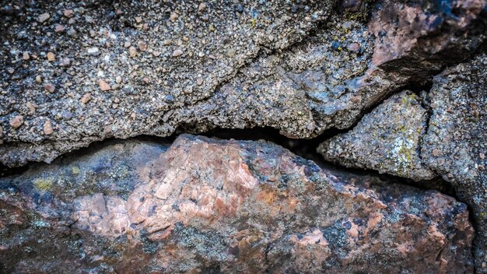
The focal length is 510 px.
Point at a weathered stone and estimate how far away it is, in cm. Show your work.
Pixel: (385, 140)
Endpoints: (326, 159), (425, 126)
Size in the image = √((425 − 326)² + (159 − 126)²) = 104 px
True size ≈ 11.0 cm
Distance from the camera = focal length × true size ÷ size in the image = 510 × 11.0 ÷ 104 = 53.9 cm
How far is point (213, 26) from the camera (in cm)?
50.3
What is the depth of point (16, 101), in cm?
48.6
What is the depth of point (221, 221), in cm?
51.1
